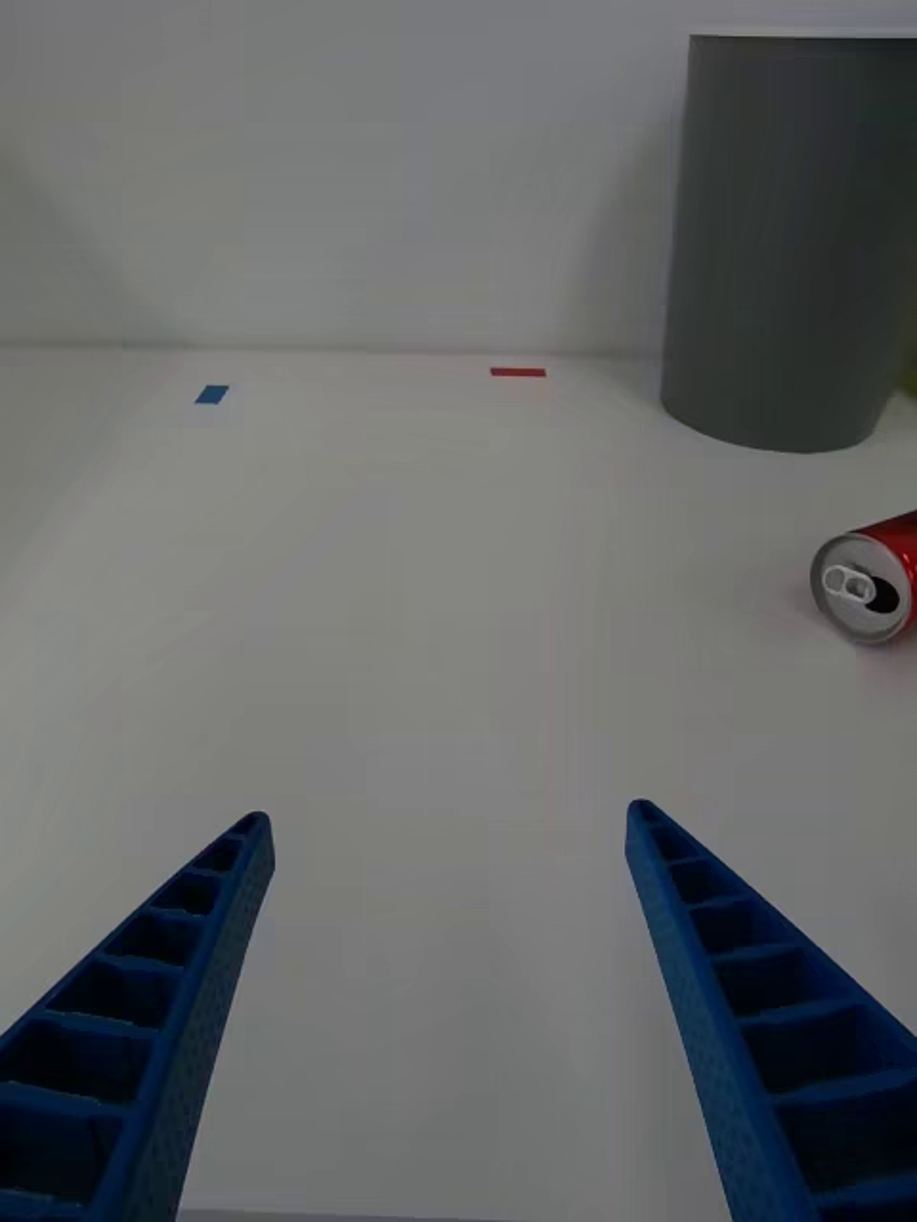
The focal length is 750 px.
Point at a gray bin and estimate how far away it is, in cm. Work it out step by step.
Pixel: (788, 239)
Edge pixels: (782, 450), (809, 37)
Size in the image = sqrt((809 - 782)^2 + (450 - 37)^2) = 414 px
Actual size ≈ 22.9 cm
Depth = focal length * actual size / size in the image = 750 * 22.9 / 414 = 41.5 cm
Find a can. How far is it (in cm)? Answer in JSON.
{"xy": [868, 579], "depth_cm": 34.1}
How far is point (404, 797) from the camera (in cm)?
28.1
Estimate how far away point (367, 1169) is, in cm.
18.9
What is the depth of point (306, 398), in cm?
57.6
